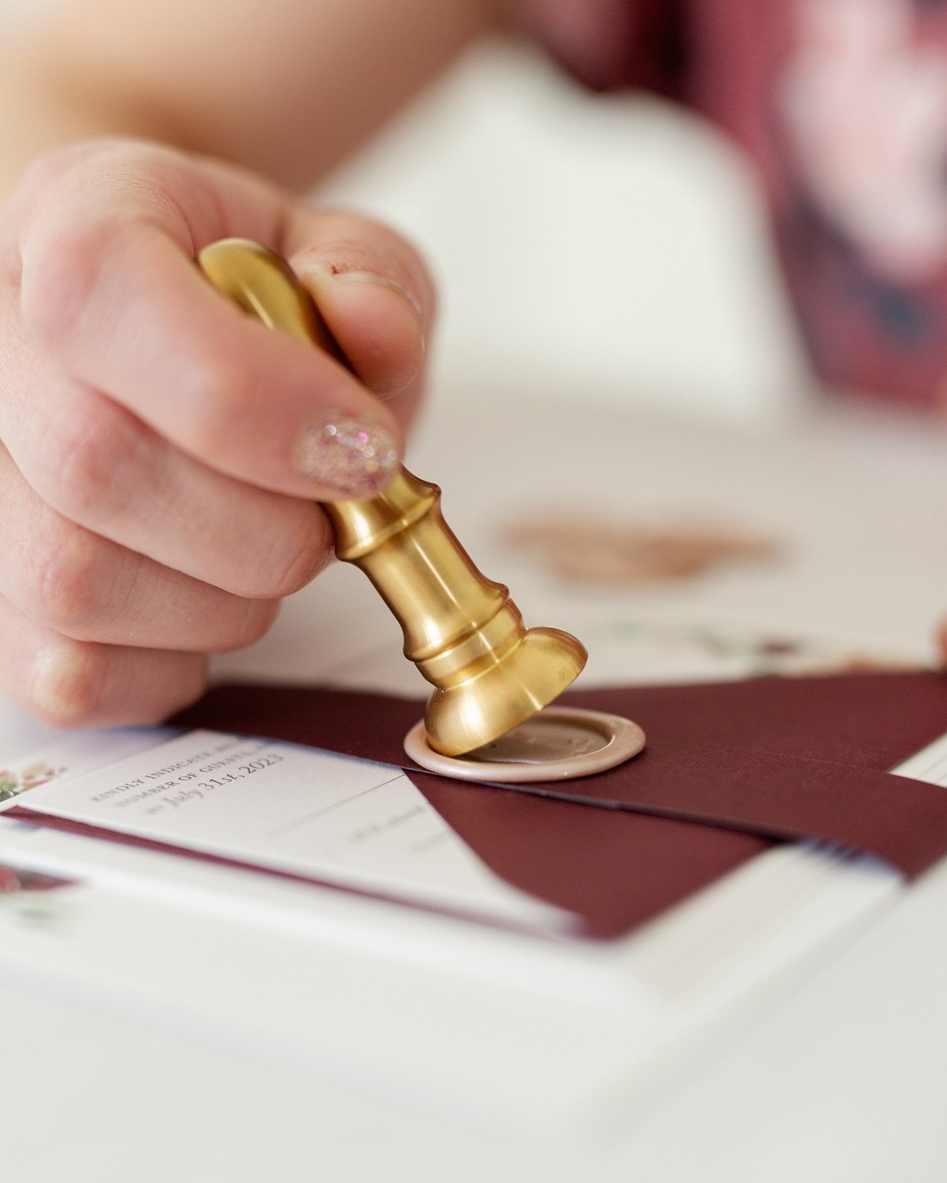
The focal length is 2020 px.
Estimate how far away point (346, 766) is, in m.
0.27
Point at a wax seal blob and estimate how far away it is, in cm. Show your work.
Location: (540, 749)
Edge pixels: (412, 758), (644, 737)
Span in the image = √((644 − 412)² + (758 − 737)²) = 233 px
Actual span ≈ 3.1 cm
Depth = focal length × actual span ÷ span in the image = 2020 × 3.1 ÷ 233 = 26.9 cm
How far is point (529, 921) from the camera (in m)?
0.22
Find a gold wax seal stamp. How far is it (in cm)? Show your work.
Location: (420, 561)
Edge pixels: (226, 239), (577, 774)
Span in the image = √((577 − 226)² + (774 − 239)²) = 640 px
Actual span ≈ 8.0 cm
Depth = focal length × actual span ÷ span in the image = 2020 × 8.0 ÷ 640 = 25.2 cm
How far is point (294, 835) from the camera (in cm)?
24.4
